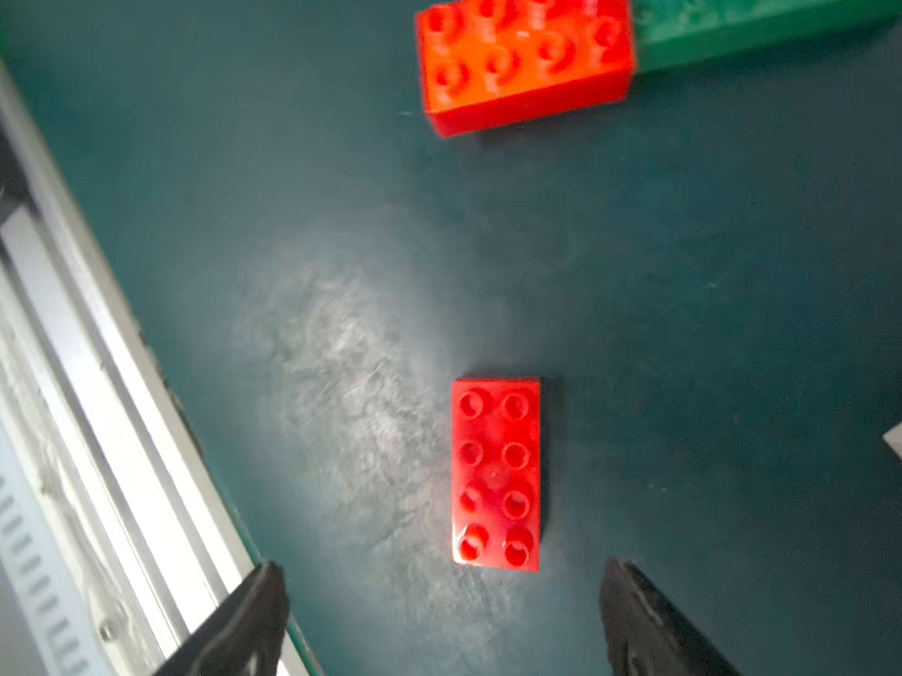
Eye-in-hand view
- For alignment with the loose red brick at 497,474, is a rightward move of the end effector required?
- yes
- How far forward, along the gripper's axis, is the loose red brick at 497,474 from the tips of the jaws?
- 61 millimeters
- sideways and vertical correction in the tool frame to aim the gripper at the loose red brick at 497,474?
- 22 millimeters right, 23 millimeters down
